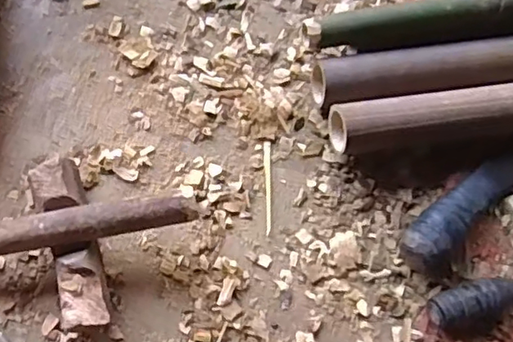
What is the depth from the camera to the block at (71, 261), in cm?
57.1
